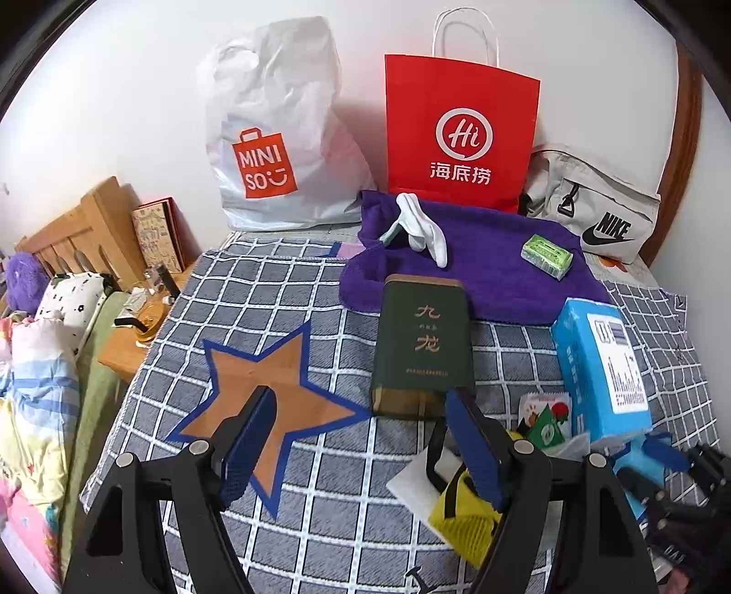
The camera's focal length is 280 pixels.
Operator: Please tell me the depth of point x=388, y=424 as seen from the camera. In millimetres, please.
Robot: 234 mm
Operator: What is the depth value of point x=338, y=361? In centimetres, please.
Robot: 27.5 cm
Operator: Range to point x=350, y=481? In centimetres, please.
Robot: 20.0 cm
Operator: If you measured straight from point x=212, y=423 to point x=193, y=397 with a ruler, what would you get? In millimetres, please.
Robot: 39 mm
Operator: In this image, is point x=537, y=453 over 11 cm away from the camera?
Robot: no
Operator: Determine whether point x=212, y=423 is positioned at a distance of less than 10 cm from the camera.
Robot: no
